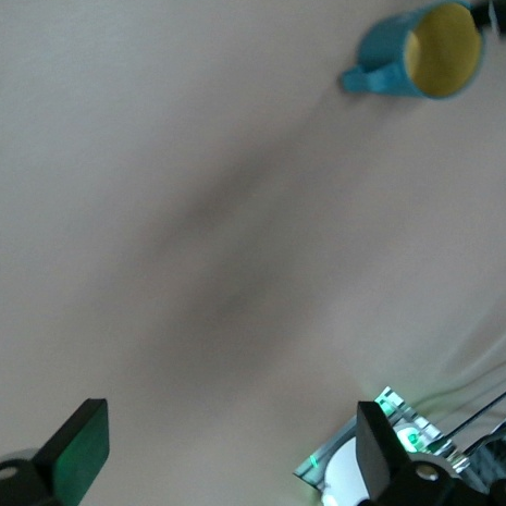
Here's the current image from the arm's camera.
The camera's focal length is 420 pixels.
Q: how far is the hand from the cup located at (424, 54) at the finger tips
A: Around 0.411m
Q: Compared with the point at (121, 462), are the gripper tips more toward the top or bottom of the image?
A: Top
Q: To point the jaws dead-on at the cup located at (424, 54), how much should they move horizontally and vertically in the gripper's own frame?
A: Right by 0.178m; up by 0.237m
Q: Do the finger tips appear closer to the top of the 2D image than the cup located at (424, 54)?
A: No
